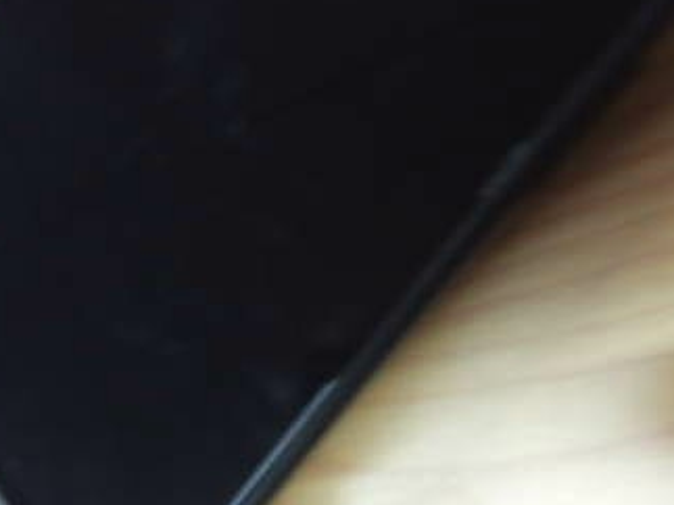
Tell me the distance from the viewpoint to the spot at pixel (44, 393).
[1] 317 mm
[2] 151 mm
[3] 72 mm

2

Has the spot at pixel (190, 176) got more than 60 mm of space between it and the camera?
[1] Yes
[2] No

1

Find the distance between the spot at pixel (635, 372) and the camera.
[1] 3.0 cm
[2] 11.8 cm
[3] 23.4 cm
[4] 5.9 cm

2

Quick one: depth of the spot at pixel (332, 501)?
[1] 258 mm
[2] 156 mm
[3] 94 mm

2

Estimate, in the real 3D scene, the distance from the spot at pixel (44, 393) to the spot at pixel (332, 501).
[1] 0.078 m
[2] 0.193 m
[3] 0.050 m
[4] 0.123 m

3

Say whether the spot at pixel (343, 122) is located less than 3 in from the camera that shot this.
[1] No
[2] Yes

1

